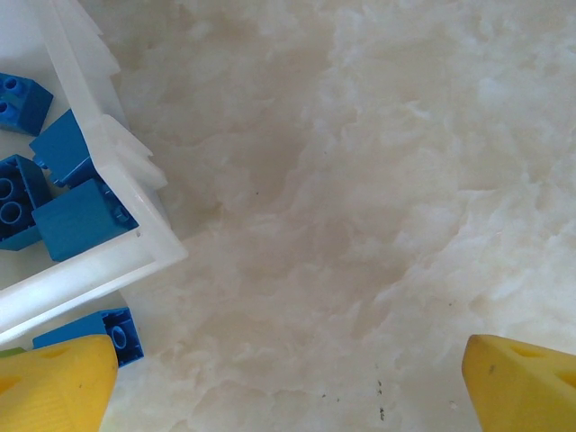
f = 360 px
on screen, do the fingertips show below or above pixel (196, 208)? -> below
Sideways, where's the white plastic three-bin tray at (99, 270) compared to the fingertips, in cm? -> 9.8 cm left
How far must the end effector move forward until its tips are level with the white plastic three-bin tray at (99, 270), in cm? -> 8.5 cm
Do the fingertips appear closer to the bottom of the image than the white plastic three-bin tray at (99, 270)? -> yes
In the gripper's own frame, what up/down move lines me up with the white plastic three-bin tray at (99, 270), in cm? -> 3.1 cm down
